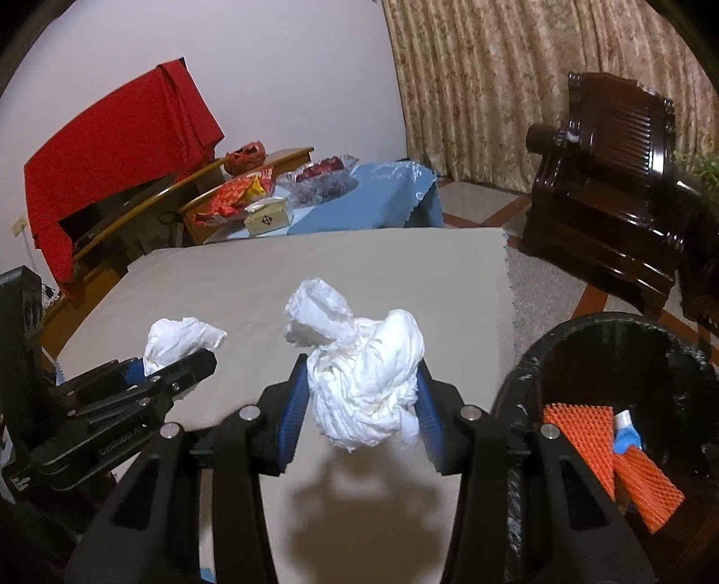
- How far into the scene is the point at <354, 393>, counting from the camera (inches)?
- 3.8 in
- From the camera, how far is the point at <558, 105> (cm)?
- 107.8 cm
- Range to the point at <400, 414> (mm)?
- 98 mm
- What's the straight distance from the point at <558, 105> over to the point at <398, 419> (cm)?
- 200.9 cm
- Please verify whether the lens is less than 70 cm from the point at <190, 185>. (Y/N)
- N
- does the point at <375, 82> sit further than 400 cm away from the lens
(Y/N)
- N
